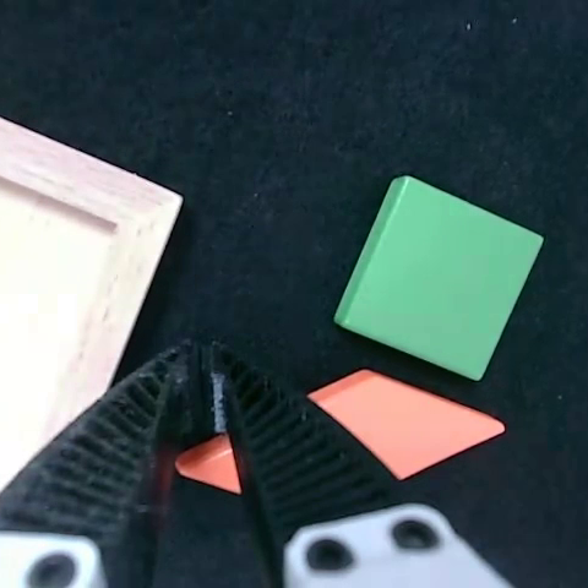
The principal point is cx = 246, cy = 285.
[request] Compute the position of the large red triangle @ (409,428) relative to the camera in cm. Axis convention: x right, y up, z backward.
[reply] (3.7, -3.2, -12.7)
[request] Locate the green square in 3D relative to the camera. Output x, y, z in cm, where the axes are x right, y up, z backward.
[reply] (4.3, 0.4, -12.3)
